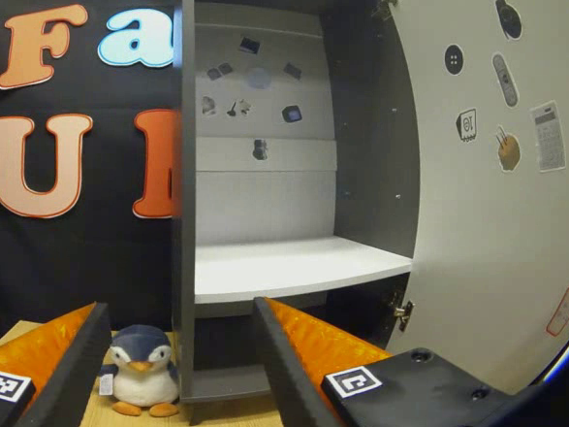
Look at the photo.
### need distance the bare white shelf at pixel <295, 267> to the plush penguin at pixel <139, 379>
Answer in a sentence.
Going straight from the bare white shelf at pixel <295, 267> to the plush penguin at pixel <139, 379> covers 34.9 cm.

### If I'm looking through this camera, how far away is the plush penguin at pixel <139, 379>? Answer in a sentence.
The camera sees the plush penguin at pixel <139, 379> at a depth of 43.6 cm.

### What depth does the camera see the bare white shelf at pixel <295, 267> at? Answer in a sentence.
The bare white shelf at pixel <295, 267> is at a depth of 47.1 cm.

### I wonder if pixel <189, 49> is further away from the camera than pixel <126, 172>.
No

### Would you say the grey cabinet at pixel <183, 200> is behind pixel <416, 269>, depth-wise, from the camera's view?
No

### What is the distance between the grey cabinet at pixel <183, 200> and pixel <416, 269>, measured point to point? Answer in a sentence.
The real-world distance between the grey cabinet at pixel <183, 200> and pixel <416, 269> is approximately 38.1 cm.

